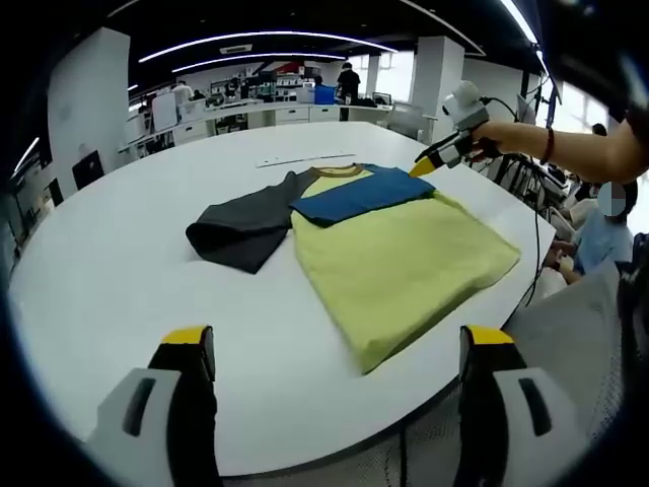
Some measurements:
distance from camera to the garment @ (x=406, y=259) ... 27.9 cm
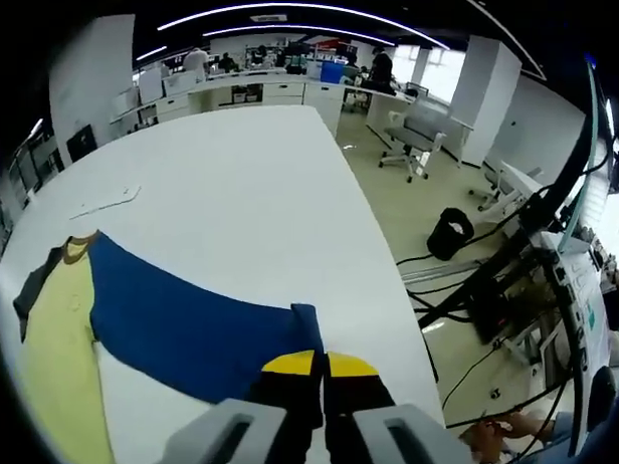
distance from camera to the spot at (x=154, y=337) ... 16.0 cm
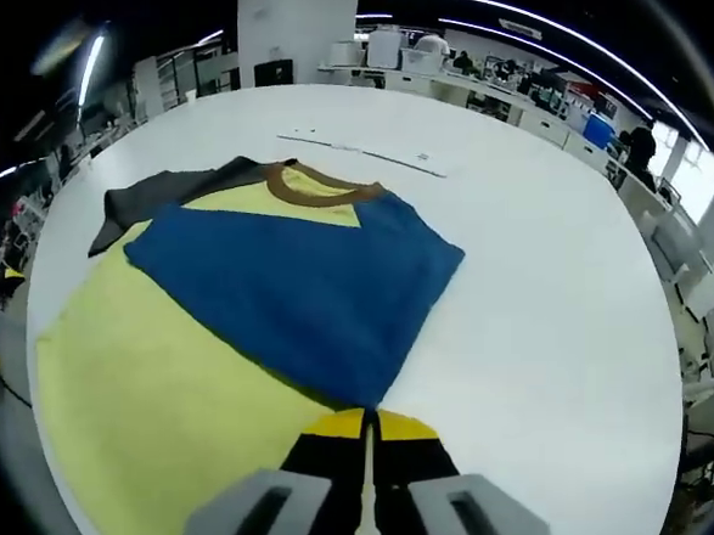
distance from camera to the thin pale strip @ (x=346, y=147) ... 35.5 cm
